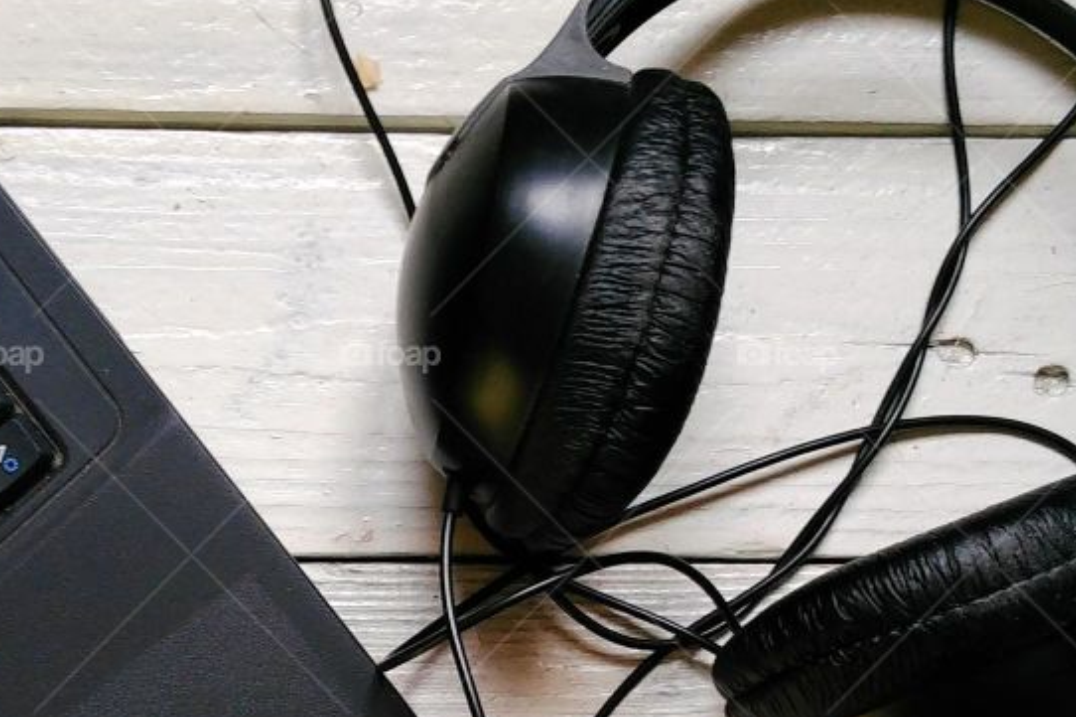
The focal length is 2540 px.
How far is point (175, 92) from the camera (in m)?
0.580
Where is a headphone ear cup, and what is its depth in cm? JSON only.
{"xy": [630, 322], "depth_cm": 49.4}
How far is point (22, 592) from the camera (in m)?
0.504
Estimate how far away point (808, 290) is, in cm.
59.1
